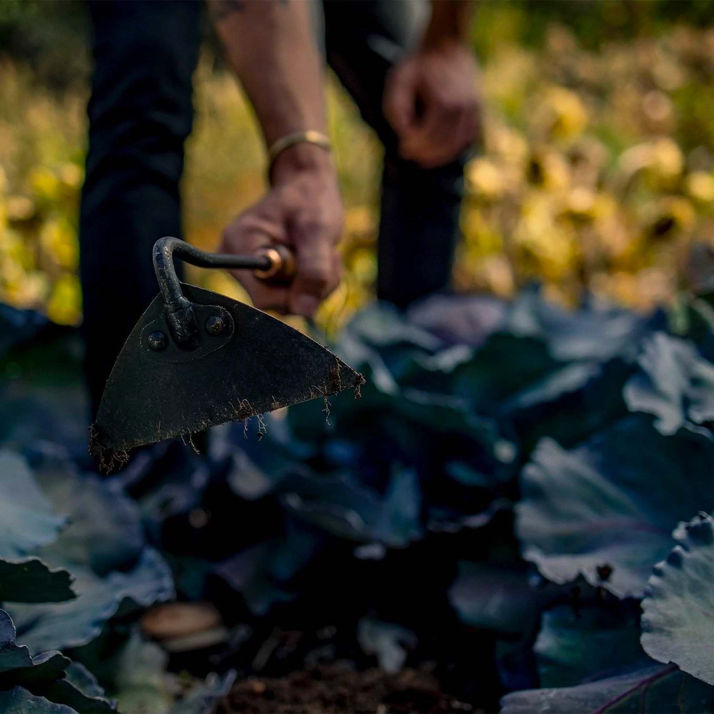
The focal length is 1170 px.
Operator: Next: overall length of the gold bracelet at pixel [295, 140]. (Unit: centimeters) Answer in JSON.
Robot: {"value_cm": 6.0}
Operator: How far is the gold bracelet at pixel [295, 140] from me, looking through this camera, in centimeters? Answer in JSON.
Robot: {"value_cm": 118.1}
